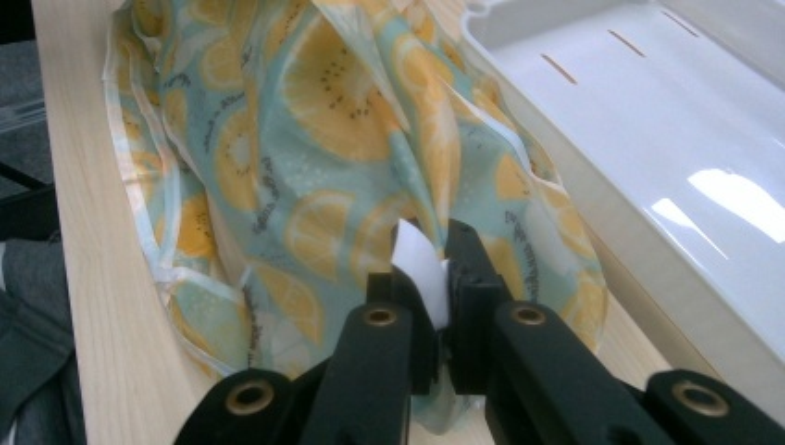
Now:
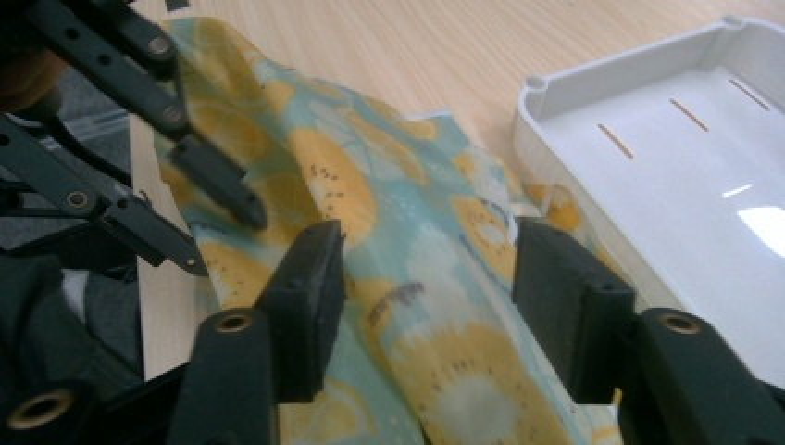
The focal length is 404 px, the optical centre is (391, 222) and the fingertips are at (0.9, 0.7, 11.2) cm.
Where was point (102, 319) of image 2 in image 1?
[25, 280]
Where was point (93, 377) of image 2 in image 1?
[16, 338]
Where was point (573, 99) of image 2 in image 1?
[515, 29]
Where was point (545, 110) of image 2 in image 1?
[488, 41]
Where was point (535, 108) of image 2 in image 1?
[479, 35]
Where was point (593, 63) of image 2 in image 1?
out of view
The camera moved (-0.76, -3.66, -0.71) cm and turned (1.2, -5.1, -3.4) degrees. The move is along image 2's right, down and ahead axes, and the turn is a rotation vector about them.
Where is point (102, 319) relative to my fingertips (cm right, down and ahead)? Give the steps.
In image 1: (25, 280)
Lens distortion: small
Corrected for the turn = (25, 280) rotated by (-1.2, 5.1, 3.4) degrees = (82, 265)
Disparity in y = 265 - 319 = -54 px
Pixels from centre = 265 - 222 = 43 px
Depth = (focal length * move down - pixels from centre * move ahead) / disparity = (404 * (-3.66) - 43 * (-0.71)) / (-54) = (-1478.64 - (-30.53)) / (-54) = -1448.11 / (-54) = 26.8 cm
Right of the camera: about -19.4 cm
Down from the camera: about 6.6 cm
Offset = (right, down, depth) - fingertips = (-19.4, 6.6, 26.8) - (0.9, 0.7, 11.2) = (-20.3, 5.9, 15.6) cm
Between the fingers? no
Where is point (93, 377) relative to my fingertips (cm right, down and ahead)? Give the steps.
In image 1: (16, 338)
Lens distortion: small
Corrected for the turn = (16, 338) rotated by (-1.2, 5.1, 3.4) degrees = (70, 318)
Disparity in y = 318 - 377 = -59 px
Pixels from centre = 318 - 222 = 96 px
Depth = (focal length * move down - pixels from centre * move ahead) / disparity = (404 * (-3.66) - 96 * (-0.71)) / (-59) = (-1478.64 - (-68.16)) / (-59) = -1410.48 / (-59) = 23.9 cm
Right of the camera: about -17.9 cm
Down from the camera: about 9.3 cm
Offset = (right, down, depth) - fingertips = (-17.9, 9.3, 23.9) - (0.9, 0.7, 11.2) = (-18.8, 8.6, 12.7) cm
Between the fingers? no
